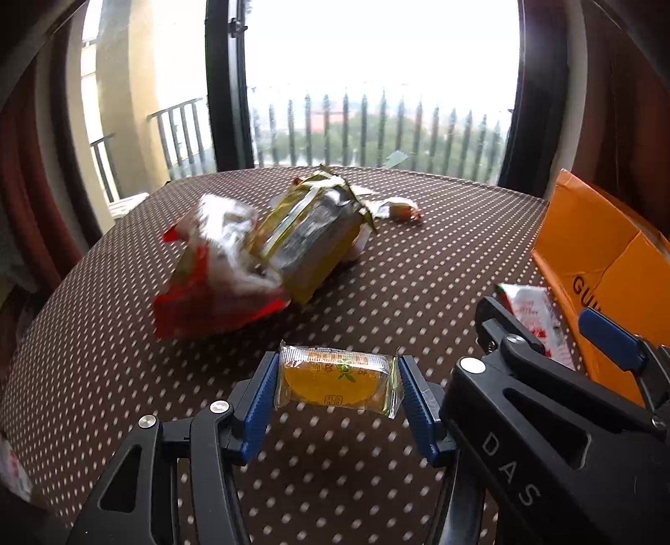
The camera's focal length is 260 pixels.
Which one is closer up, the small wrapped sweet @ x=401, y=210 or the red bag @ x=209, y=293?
red bag
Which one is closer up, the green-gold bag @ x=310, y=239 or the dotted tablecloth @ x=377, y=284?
green-gold bag
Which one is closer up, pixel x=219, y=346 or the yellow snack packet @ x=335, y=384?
yellow snack packet @ x=335, y=384
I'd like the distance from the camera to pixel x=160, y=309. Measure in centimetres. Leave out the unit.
14.6
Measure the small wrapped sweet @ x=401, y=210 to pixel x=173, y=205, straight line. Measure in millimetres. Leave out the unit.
348
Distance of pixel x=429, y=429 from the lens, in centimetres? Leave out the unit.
6.8
